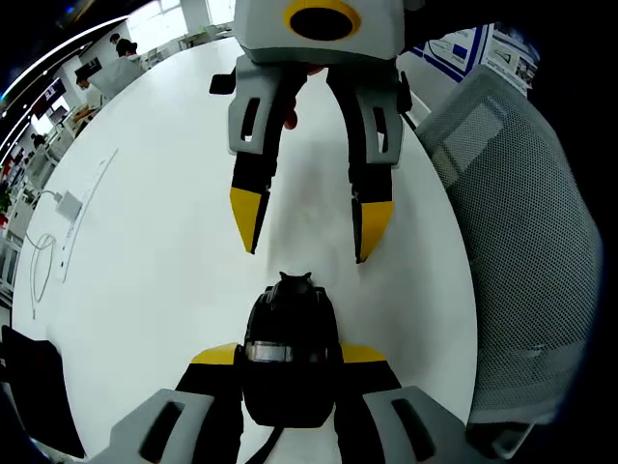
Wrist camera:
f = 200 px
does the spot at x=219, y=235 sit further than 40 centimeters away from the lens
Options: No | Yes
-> No
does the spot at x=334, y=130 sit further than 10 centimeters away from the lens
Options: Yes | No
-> Yes
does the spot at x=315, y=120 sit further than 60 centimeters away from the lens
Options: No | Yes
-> No
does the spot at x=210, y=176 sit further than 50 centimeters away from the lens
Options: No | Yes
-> No
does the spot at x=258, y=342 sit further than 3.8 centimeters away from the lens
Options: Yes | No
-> Yes
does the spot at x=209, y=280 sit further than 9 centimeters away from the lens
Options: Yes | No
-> Yes
